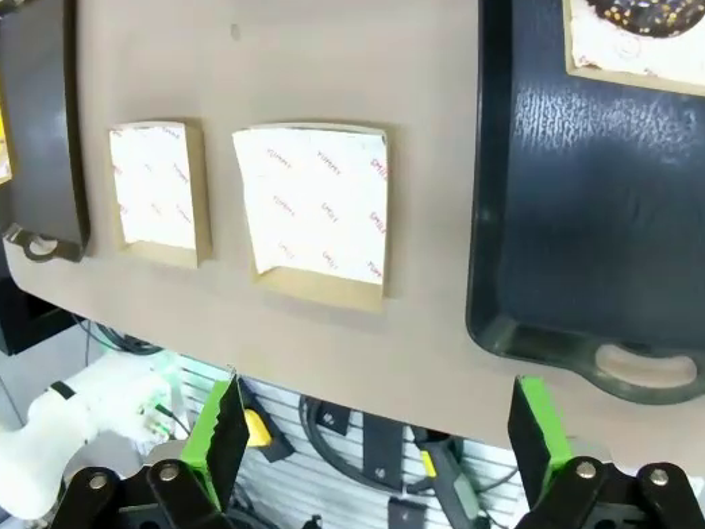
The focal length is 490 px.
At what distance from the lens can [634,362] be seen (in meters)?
0.326

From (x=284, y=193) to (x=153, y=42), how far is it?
22.3 centimetres

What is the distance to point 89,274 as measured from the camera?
0.612 metres

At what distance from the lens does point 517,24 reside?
29.5cm

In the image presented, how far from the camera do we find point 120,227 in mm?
525

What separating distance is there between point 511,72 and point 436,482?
50.7 cm

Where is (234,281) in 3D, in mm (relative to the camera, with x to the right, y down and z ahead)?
(-120, 17, 488)

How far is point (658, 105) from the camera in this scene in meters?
0.269

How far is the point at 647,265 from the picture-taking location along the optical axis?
30.6 cm

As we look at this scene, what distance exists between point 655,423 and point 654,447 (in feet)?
0.089

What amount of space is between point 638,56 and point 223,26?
343 mm

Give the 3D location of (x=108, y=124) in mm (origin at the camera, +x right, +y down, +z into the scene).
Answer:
(-284, -160, 505)

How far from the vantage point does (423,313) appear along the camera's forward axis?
0.405 metres

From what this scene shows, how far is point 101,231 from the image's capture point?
1.867 ft

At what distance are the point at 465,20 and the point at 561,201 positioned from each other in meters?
0.146

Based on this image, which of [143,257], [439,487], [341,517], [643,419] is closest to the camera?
[643,419]

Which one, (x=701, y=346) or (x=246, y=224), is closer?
(x=701, y=346)

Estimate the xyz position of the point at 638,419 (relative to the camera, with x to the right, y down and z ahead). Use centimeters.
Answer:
(23.6, 13.0, 34.6)

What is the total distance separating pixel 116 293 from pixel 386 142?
1.400 ft

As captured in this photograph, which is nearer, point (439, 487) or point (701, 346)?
point (701, 346)

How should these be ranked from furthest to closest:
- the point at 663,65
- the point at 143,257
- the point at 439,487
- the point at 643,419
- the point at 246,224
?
1. the point at 439,487
2. the point at 143,257
3. the point at 246,224
4. the point at 643,419
5. the point at 663,65

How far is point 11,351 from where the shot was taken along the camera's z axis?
1244 millimetres

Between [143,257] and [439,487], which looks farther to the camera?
[439,487]
